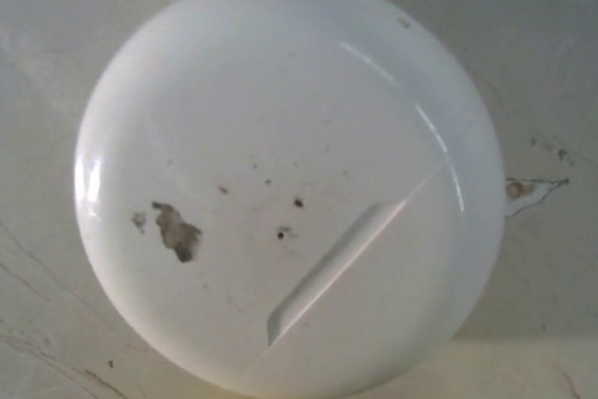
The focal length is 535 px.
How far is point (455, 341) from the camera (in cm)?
8.3
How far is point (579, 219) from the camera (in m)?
0.076
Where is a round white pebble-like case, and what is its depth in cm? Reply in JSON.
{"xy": [288, 185], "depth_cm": 5.3}
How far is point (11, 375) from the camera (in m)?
0.085
